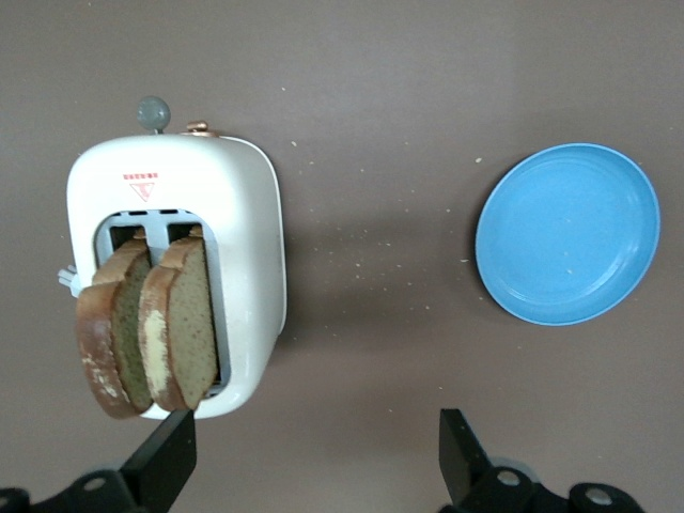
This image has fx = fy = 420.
Q: Splitting the photo down the middle, which half would be wrong to throw away if the toaster is needed, left or right?
A. right
B. left
A: B
Q: If you read the photo like a line of Hebrew text, does the toaster come before or after the middle?
A. before
B. after
A: B
